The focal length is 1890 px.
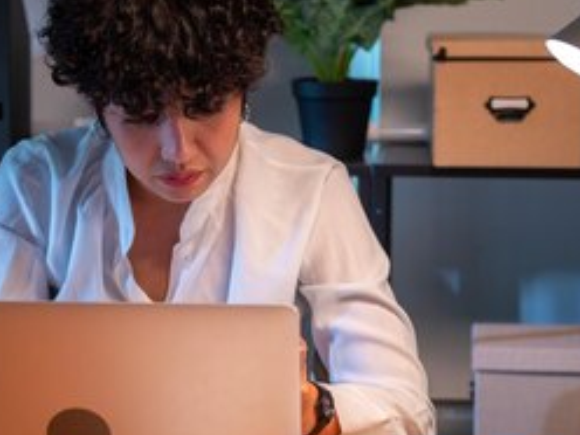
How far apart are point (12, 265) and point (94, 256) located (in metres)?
0.10

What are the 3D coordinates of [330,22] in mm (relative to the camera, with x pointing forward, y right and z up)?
(3521, 76, 362)

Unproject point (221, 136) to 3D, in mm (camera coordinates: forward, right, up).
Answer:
(2200, -79, 93)

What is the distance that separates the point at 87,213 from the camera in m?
2.35

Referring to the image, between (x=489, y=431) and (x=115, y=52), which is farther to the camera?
(x=489, y=431)

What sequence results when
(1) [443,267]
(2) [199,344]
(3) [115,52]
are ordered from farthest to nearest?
(1) [443,267], (3) [115,52], (2) [199,344]

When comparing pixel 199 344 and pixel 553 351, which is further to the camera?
pixel 553 351

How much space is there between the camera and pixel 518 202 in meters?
4.13

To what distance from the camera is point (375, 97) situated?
12.9 feet

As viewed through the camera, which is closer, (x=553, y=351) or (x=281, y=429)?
(x=281, y=429)

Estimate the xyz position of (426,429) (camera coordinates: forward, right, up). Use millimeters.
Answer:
(2179, 158, -246)

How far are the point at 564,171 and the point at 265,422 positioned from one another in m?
1.96

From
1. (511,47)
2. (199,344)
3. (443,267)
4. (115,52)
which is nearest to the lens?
(199,344)

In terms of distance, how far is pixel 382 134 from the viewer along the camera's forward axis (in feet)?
13.3

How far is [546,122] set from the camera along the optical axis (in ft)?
11.3

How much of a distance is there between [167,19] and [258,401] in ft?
2.23

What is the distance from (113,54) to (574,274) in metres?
2.19

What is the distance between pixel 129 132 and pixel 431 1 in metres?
1.48

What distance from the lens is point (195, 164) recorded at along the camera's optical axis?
2162mm

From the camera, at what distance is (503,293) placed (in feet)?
13.6

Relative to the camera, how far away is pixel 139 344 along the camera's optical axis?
1594 mm

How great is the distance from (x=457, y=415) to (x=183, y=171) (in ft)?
6.92

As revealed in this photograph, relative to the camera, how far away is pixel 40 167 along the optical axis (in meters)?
2.40
